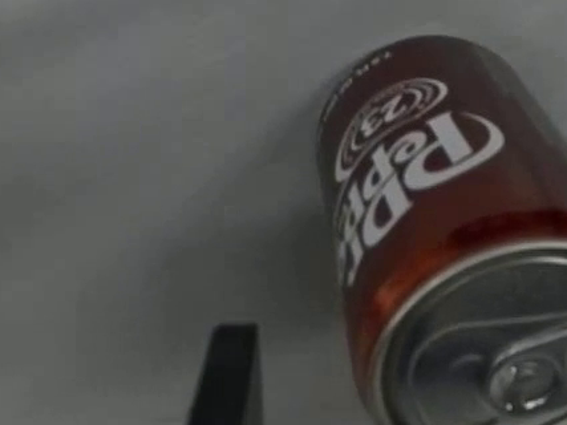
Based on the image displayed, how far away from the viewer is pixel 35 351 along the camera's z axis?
0.280 m

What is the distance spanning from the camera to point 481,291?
0.505 feet

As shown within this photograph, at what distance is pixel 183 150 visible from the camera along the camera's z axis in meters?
0.253

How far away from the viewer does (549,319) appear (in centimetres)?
15.6

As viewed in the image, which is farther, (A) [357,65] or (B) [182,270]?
(B) [182,270]

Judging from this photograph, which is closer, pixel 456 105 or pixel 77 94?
pixel 456 105

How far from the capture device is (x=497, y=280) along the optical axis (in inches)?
6.02

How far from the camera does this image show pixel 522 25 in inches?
9.47

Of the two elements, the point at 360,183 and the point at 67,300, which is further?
the point at 67,300

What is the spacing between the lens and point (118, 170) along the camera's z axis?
255 mm

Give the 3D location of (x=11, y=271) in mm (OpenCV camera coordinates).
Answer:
(-74, 16, 268)

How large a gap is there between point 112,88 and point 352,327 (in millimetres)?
106

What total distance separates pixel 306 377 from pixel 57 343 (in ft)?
0.238

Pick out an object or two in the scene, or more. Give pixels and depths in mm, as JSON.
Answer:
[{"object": "can", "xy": [457, 153], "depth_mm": 177}]

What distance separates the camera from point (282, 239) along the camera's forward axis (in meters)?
0.266

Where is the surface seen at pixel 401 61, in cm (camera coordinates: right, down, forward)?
(2.8, -3.5, 22.6)

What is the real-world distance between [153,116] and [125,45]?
0.063 ft
